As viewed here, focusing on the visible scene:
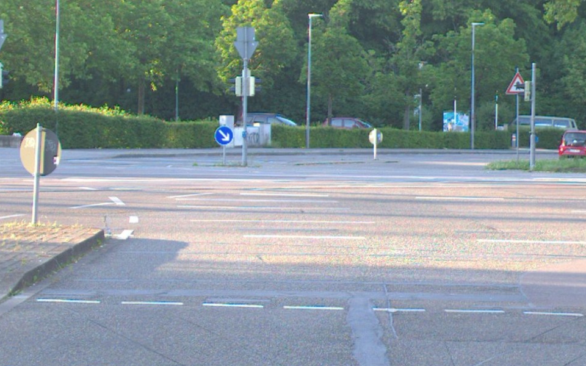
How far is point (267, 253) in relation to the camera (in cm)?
2350

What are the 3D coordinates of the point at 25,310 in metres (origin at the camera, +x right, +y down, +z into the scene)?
(-2.08, 0.99, 16.43)

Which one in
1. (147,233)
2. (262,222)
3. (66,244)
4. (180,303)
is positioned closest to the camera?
(180,303)

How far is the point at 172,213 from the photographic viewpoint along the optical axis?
3010 cm

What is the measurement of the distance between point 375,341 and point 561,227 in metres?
14.2

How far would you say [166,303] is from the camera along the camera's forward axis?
57.0ft

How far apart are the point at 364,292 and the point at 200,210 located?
12.8 m

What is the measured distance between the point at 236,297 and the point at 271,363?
14.8 ft

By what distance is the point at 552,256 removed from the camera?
24.3 meters

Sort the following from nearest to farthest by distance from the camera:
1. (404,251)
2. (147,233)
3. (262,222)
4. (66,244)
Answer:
(66,244), (404,251), (147,233), (262,222)

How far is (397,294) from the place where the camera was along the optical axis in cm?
1862

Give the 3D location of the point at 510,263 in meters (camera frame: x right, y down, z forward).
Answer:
(2.41, 0.88, 23.14)

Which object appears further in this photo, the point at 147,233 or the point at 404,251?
the point at 147,233

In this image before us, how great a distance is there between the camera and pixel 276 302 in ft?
58.6

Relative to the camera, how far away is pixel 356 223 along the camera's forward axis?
1141 inches

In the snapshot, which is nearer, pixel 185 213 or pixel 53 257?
pixel 53 257

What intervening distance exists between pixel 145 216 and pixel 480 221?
15.7ft

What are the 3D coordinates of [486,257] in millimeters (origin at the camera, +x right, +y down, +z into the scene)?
(2200, 846, 23724)

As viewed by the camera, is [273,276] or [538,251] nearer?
[273,276]

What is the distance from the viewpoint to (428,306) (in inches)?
706

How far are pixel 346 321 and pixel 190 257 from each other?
630 centimetres

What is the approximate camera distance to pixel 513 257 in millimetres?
23818

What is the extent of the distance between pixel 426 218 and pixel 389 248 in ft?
18.2
